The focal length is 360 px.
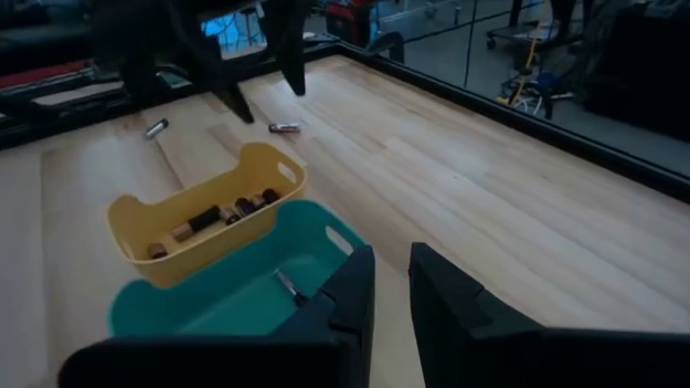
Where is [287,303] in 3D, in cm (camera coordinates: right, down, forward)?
(-4.4, 8.5, 28.2)

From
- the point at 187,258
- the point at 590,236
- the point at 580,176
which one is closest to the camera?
the point at 187,258

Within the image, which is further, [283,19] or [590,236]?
[590,236]

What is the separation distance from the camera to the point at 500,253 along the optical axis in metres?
0.312

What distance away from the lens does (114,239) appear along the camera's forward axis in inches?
10.25

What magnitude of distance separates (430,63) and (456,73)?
28.7cm

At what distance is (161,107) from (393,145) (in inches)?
15.04

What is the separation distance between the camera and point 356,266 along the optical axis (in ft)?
0.289

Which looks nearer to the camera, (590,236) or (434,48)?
(590,236)

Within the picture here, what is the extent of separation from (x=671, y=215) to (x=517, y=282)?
0.605 feet

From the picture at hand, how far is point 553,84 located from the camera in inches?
89.83

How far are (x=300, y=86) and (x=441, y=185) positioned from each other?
18.0cm

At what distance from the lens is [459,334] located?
0.062m

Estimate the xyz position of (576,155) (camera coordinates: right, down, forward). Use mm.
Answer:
(270, -45, 417)

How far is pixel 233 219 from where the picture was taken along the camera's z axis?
13.48 inches

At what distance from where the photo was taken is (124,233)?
0.982 feet

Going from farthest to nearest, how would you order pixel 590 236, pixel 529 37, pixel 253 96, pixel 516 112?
pixel 529 37, pixel 253 96, pixel 516 112, pixel 590 236

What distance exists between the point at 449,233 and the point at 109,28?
293 millimetres

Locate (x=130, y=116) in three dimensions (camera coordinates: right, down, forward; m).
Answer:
(-0.330, -0.119, 0.561)

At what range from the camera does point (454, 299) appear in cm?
7.0

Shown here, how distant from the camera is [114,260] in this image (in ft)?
1.085

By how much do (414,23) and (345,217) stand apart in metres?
3.557

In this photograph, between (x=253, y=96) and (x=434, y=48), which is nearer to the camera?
(x=253, y=96)
